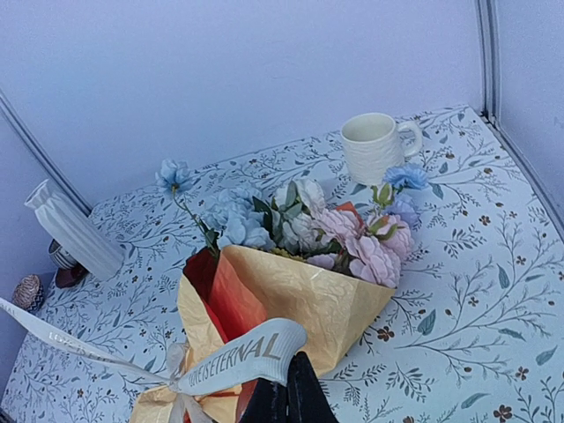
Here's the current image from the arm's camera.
farther from camera: the surface at (204, 143) or the surface at (339, 352)? The surface at (204, 143) is more distant.
From the surface at (488, 78), how far is the surface at (333, 290)? Roughly 53.6 cm.
Range to the surface at (333, 290)? 27.2 cm, roughly.
Which is nearer to us in this shot, the surface at (488, 78) or the surface at (325, 373)? The surface at (325, 373) is in front.
In this photo, does the surface at (401, 99) lie less than 40 cm from the point the shot was taken from? No.
